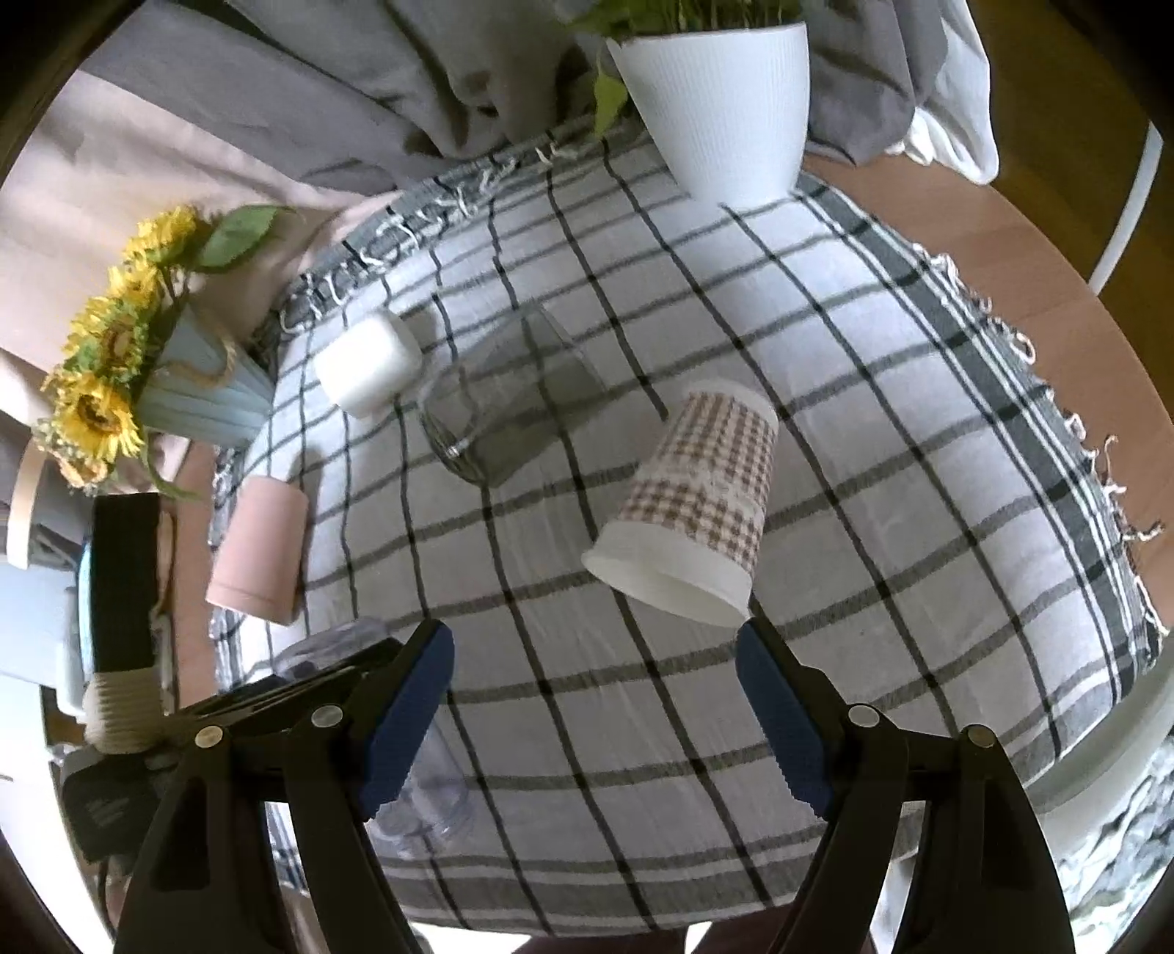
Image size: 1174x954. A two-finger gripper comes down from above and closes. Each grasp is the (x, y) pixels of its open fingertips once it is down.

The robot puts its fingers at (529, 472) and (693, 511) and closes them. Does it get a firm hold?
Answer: No

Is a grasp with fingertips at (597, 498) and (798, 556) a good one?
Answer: Yes

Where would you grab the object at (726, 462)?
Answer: [[621, 470], [793, 520]]

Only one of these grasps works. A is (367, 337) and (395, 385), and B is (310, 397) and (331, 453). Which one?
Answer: A

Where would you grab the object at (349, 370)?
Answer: [[334, 408], [414, 318]]

